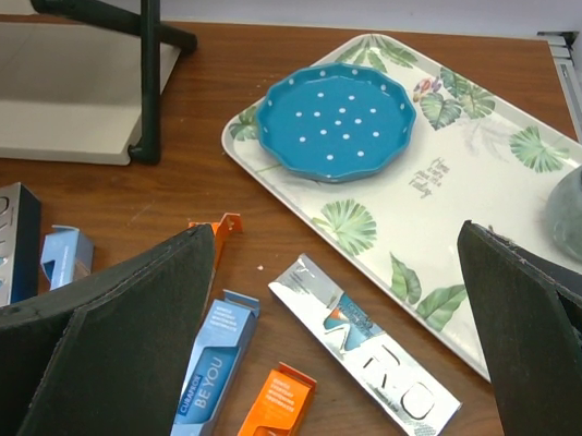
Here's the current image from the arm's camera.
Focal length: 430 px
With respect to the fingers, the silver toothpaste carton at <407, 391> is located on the right.
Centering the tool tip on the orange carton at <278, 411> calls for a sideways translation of 0.047m to the left.
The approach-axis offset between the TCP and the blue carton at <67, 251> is 0.131m.
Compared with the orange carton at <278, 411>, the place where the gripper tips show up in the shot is higher.
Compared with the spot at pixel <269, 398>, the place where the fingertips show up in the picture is higher.
